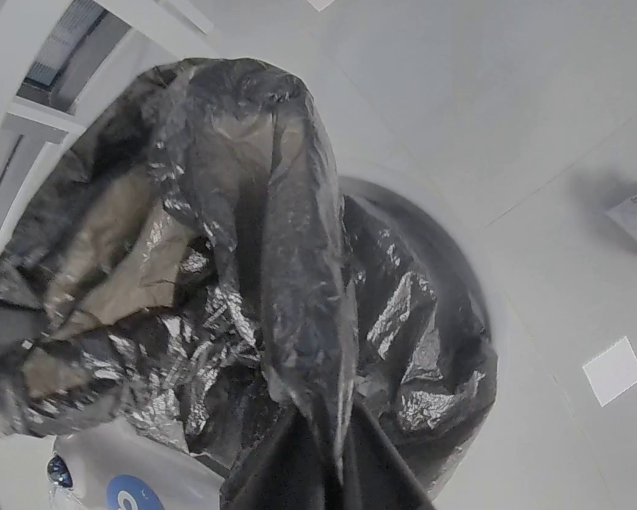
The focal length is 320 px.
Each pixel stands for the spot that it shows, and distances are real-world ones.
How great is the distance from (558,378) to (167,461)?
45.2 cm

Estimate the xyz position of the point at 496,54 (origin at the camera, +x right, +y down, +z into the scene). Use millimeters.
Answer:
(249, -278, 354)

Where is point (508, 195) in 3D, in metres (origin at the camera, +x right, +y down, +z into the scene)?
(0.237, -0.072, 0.352)

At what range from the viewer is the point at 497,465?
346 mm

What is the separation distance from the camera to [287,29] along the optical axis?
481mm

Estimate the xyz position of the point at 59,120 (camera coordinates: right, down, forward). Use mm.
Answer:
(-534, -265, 503)

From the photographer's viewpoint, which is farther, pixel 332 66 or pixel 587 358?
pixel 332 66

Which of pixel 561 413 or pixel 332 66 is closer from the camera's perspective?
pixel 561 413

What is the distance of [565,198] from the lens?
0.324 metres

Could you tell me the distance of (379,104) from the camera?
41.8cm

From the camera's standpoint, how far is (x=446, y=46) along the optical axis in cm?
38.1

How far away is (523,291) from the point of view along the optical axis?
34.4 centimetres

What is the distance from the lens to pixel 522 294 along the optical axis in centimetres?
34.4

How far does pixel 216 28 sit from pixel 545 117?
0.626m

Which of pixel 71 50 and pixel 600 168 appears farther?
pixel 71 50

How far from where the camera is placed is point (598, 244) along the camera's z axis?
30.7 centimetres

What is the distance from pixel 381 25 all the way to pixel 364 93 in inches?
4.94

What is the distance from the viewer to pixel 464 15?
1.210ft

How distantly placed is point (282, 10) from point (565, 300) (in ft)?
2.141

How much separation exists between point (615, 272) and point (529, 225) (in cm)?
13.0
